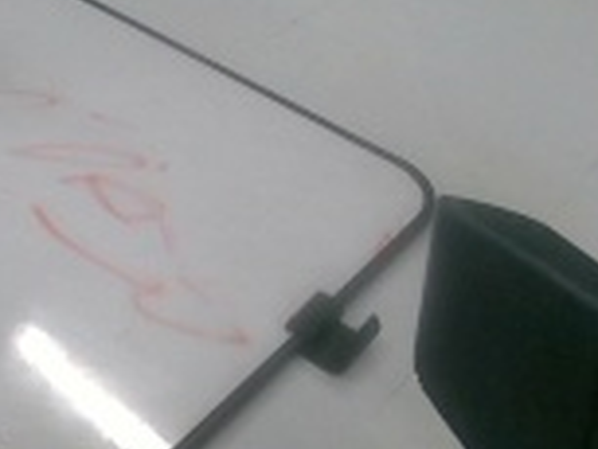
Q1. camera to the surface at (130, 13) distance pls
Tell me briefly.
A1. It's roughly 32.5 centimetres from the lens.

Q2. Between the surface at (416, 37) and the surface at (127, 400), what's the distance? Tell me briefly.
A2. It's about 20.5 centimetres.

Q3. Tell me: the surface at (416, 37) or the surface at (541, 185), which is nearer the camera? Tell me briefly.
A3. The surface at (541, 185) is the nearer one.

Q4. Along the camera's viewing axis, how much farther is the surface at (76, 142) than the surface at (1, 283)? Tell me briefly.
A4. Roughly 4.6 centimetres farther from the camera.

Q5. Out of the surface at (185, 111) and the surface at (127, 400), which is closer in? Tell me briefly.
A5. The surface at (127, 400) is the nearer one.

